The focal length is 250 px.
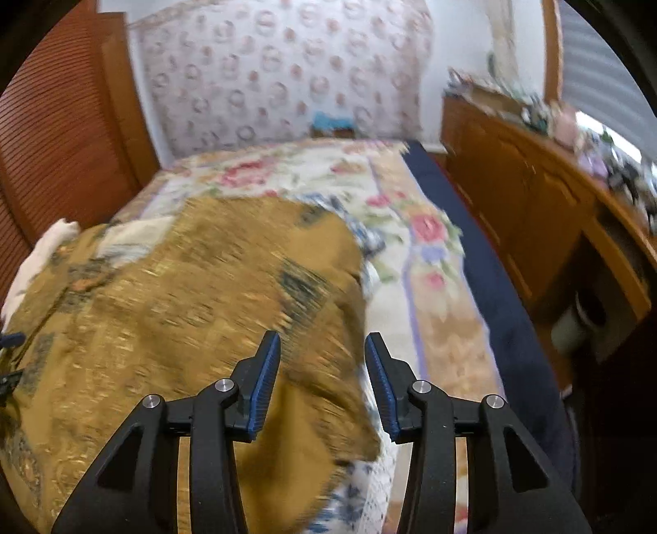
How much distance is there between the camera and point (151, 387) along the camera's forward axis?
13.5 cm

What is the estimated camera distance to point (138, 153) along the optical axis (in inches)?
60.79

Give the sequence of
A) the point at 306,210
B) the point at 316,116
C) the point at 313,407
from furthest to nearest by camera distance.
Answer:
the point at 316,116 > the point at 306,210 > the point at 313,407

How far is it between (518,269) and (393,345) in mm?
1009

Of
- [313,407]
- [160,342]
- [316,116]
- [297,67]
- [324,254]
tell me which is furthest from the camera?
[316,116]

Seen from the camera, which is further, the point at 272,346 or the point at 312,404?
the point at 312,404

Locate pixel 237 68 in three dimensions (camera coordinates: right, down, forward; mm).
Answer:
(-627, -1515, 1355)

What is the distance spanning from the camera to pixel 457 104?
1293 millimetres

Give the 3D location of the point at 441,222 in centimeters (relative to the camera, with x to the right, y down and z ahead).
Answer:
(34.8, -14.6, 67.0)

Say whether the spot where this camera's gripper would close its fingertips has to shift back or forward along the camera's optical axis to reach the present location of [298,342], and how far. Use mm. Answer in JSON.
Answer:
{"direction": "forward", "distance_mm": 22}

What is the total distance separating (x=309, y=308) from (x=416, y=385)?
0.10 m

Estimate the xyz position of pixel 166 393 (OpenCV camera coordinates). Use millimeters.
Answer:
(-103, 81, 132)

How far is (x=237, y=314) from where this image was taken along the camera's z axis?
0.17m

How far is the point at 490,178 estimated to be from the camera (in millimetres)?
1121

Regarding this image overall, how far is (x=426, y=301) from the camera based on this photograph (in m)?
0.49

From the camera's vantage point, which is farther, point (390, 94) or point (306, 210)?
point (390, 94)

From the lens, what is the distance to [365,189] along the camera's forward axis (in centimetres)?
82.5

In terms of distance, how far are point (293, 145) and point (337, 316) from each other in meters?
1.27

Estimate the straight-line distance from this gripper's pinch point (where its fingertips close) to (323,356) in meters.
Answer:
0.02

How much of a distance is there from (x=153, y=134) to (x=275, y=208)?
7.692 feet

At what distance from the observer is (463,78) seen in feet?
3.73

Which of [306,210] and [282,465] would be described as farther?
[306,210]

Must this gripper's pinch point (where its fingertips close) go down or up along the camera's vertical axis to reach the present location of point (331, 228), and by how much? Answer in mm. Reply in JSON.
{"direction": "up", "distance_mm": 78}

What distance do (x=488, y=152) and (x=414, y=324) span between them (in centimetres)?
124.8

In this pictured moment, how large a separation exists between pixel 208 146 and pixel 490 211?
7.044ft

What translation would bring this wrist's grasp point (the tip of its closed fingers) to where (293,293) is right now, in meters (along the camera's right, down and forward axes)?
(-0.022, -0.021, 0.053)

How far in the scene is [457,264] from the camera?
1.826 feet
